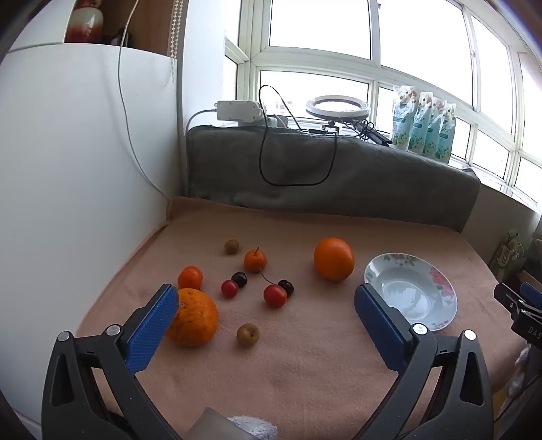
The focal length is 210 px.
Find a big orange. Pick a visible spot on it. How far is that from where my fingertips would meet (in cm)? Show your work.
Where the fingertips would meet: at (267, 278), depth ≈ 13.1 cm
Big orange: at (334, 256), depth ≈ 30.3 cm
Forward = object depth - fingertip depth = 30.3 - 13.1 = 17.2 cm
Right of the fingertips ≈ 10.2 cm
Down from the fingertips ≈ 1.4 cm
Distance = √(forward² + right² + down²) = √(17.2² + 10.2² + 1.4²) = 20.0 cm
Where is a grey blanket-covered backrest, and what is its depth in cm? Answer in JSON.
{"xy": [373, 180], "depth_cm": 41.5}
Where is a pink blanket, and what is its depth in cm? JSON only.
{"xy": [315, 376], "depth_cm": 18.3}
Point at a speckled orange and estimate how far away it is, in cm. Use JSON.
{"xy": [194, 324], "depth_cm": 19.9}
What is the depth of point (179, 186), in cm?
49.2
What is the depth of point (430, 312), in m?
0.23
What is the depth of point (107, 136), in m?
0.23
